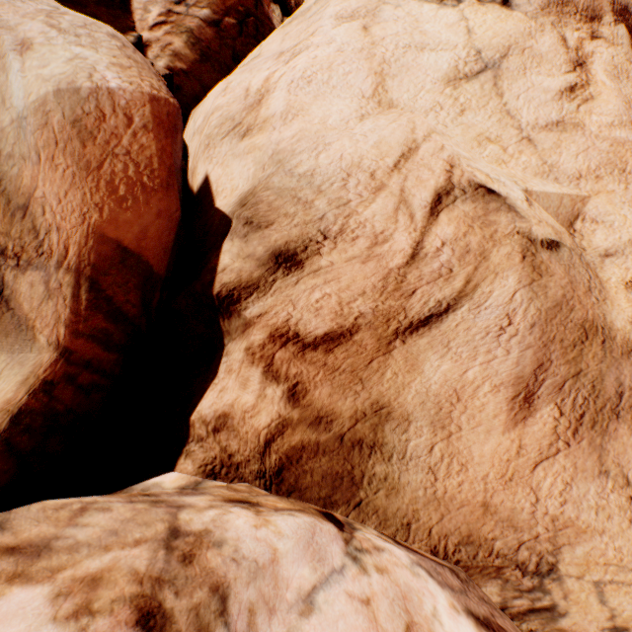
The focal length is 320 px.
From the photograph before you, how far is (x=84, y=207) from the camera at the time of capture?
2.99 m

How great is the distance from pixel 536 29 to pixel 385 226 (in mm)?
4764

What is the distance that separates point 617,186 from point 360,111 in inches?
148

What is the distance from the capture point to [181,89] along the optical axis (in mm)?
6648

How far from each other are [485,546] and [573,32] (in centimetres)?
782

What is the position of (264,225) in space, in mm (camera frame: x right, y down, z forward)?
(-617, -1076, 3762)

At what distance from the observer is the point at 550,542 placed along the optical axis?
3.04 metres

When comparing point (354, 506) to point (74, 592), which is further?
point (354, 506)

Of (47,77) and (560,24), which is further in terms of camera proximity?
(560,24)

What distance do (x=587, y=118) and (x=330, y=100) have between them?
3.80 meters

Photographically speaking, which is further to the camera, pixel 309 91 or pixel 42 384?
pixel 309 91

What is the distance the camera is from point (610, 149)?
4547 mm

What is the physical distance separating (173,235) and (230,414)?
209 centimetres

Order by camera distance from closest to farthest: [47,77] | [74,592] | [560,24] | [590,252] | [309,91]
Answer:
[74,592]
[47,77]
[590,252]
[309,91]
[560,24]

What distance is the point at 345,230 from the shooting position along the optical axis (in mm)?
3598

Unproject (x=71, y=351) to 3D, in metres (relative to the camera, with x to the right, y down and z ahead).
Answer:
(-2.42, 0.35, 3.13)

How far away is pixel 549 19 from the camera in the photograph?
207 inches

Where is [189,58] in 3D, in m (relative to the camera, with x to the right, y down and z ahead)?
(-2.64, -5.34, 6.56)

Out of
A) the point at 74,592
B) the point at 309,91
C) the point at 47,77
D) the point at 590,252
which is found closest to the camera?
the point at 74,592

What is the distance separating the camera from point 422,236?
352 cm

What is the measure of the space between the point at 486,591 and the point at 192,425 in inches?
143

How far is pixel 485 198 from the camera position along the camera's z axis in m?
3.48

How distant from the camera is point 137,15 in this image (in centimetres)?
645
